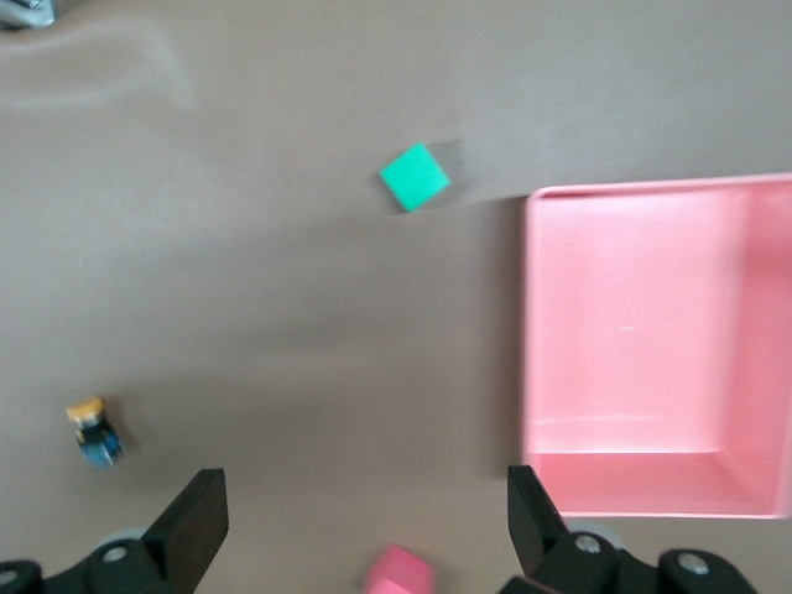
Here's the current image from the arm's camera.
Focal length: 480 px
The depth of the green cube seen at (416,178) is 18.2 in.
The range from the camera to the pink tray seen at (658,358) is 20.8 in.
A string stretched from the pink tray seen at (658,358) to the green cube seen at (416,178) would measure 13.1 in.
The real-world width of the green cube seen at (416,178) is close to 2.0 in.
